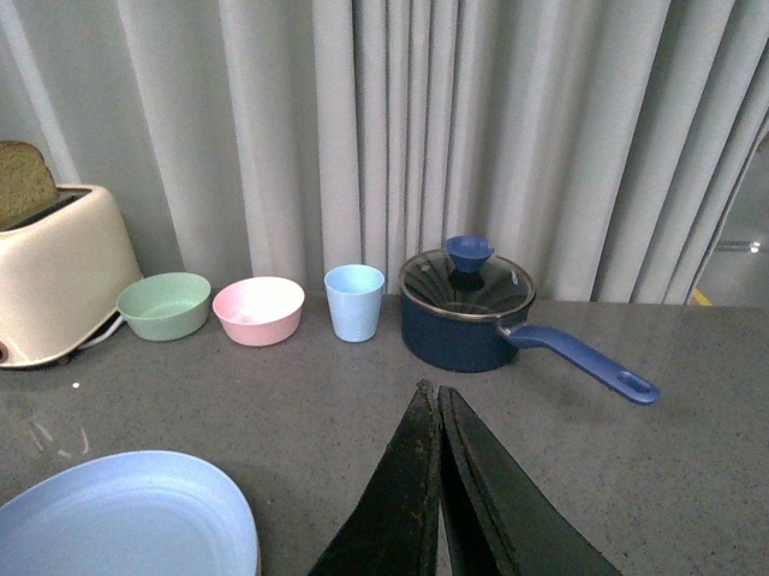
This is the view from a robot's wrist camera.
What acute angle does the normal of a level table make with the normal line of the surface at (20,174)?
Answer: 86 deg
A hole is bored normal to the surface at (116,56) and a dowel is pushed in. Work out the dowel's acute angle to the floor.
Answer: 0 deg
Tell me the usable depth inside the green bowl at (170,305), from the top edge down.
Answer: 3.4 centimeters
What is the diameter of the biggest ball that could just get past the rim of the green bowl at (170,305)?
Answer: 11.0 centimeters
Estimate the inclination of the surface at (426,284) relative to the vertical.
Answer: 87 deg
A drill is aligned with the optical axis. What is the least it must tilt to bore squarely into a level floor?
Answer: 60 deg
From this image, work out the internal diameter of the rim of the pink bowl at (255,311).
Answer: 10.7 centimeters
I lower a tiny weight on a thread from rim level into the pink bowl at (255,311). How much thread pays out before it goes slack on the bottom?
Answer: 3.8 centimeters
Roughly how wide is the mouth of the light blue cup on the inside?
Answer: 7.2 centimeters
